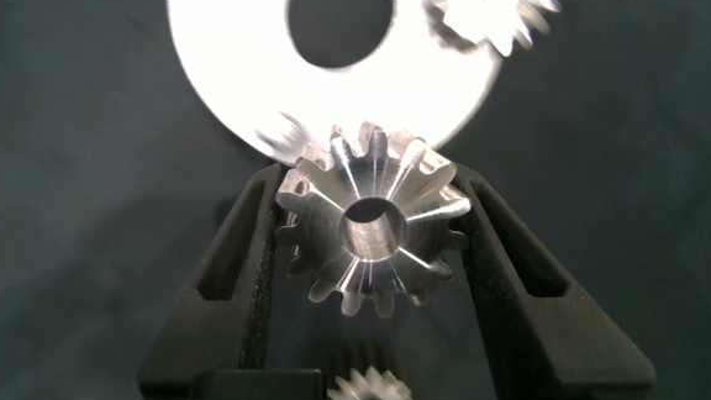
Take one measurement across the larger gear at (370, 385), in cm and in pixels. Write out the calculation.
Physical size ≈ 3.3 cm
Edges: (337, 385), (406, 385)
Size in pixels = 406 - 337 = 69 px
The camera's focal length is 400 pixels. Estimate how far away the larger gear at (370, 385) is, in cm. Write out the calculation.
Depth = focal length * physical size / size in pixels = 400 * 3.3 / 69 = 19.1 cm
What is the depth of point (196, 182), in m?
0.189
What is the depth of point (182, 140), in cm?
18.5
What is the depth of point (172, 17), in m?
0.170
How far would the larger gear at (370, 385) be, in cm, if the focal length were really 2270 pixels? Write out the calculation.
Depth = focal length * physical size / size in pixels = 2270 * 3.3 / 69 = 108.6 cm
